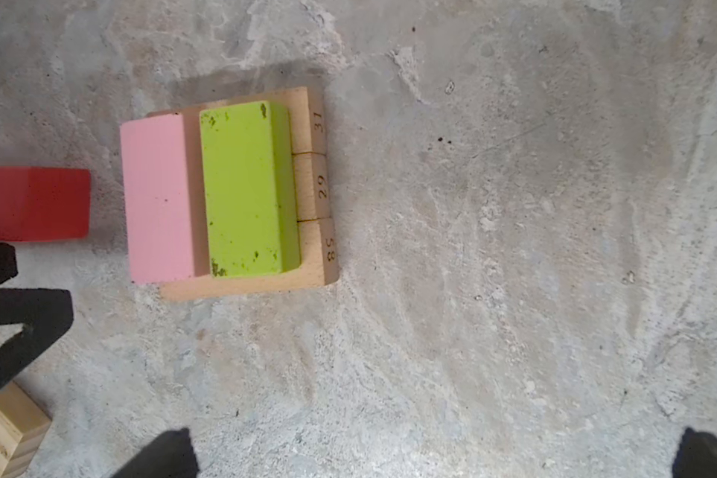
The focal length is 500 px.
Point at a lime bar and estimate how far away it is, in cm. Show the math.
Position in the image: (246, 145)
Opposite edges: (204, 192), (294, 185)
Size in pixels = √((294 - 204)² + (192 - 185)²) = 90 px
Real size ≈ 3.4 cm
Depth = focal length × real size / size in pixels = 500 × 3.4 / 90 = 18.9 cm
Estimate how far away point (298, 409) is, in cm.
21.1
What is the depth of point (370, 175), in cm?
20.7
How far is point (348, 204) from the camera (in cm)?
20.9
